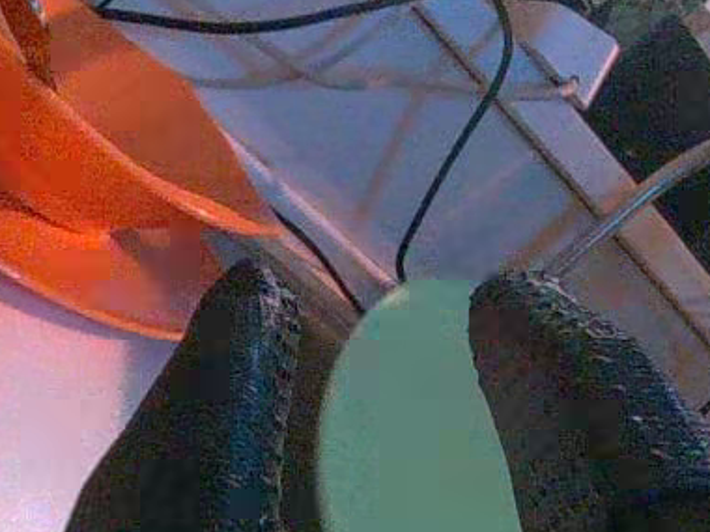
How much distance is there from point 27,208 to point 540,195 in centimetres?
42.2

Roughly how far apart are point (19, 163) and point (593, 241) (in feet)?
1.410

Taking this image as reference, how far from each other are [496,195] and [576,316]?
1.731ft

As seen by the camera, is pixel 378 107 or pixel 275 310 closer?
pixel 275 310

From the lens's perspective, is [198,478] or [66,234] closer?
[198,478]

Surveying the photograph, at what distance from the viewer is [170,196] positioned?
263mm

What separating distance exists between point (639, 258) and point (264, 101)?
0.323 meters

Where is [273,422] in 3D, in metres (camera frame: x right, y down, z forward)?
(-0.008, 0.016, 0.075)

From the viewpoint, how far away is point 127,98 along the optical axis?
377mm

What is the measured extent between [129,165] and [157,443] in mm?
199

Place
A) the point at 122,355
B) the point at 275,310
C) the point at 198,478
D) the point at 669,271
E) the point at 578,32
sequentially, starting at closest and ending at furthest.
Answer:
1. the point at 198,478
2. the point at 275,310
3. the point at 122,355
4. the point at 578,32
5. the point at 669,271

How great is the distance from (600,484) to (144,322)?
23.9cm

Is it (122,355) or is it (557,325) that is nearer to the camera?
(557,325)

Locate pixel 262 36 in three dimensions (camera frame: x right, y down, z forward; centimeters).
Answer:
(-6.6, -15.9, 52.2)

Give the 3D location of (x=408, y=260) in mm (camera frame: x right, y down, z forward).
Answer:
(43, -3, 630)

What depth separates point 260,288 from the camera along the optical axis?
0.090m

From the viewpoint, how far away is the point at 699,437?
0.068 meters

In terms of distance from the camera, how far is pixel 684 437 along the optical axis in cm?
6.7

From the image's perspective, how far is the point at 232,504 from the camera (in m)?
0.063

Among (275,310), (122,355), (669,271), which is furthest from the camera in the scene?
(669,271)

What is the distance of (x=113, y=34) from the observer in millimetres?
384

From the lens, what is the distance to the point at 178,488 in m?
0.063

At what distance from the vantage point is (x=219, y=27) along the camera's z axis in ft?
1.530
